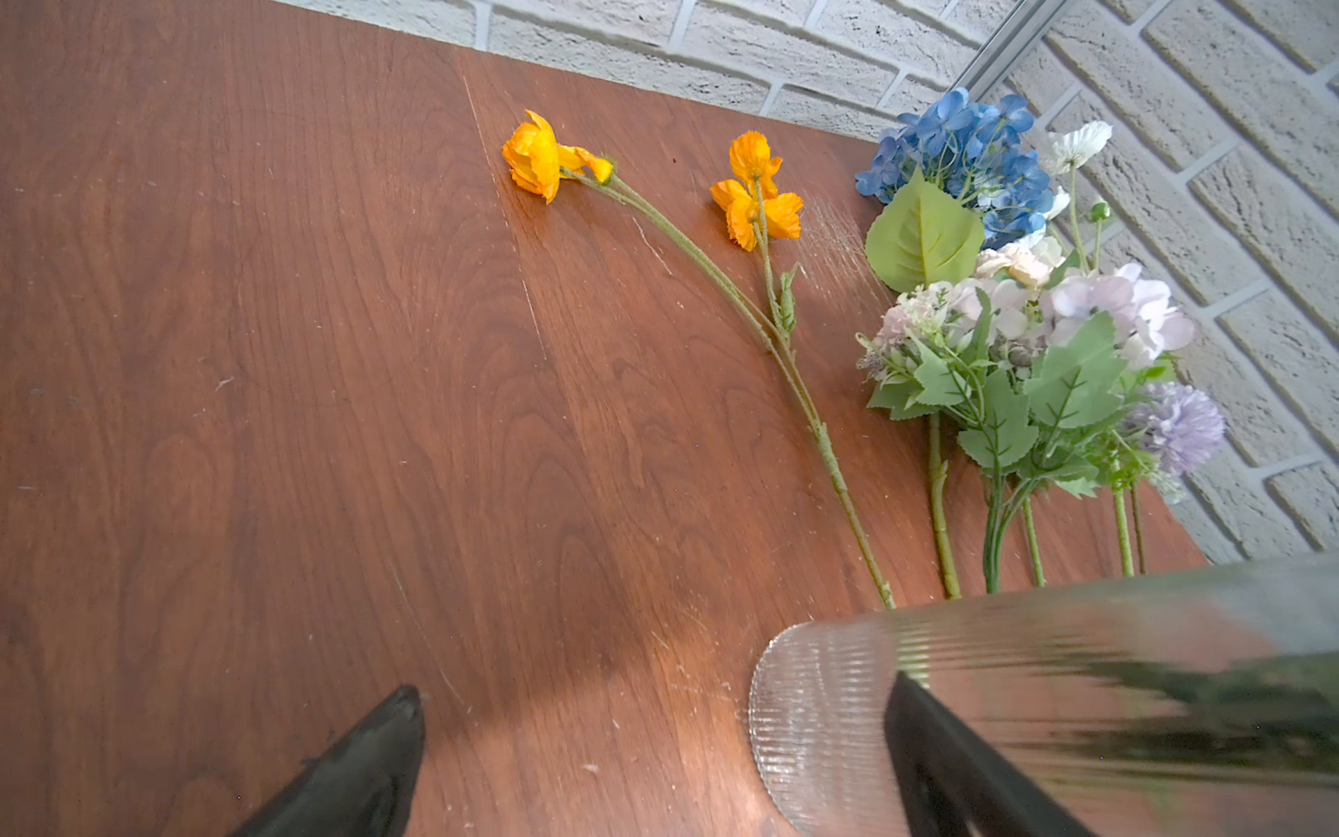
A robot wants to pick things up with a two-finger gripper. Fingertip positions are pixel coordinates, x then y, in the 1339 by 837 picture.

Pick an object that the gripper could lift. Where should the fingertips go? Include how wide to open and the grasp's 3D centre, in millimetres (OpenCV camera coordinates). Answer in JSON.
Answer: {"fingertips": [[794, 470], [842, 465]], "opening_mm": 41, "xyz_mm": [101, 21, 296]}

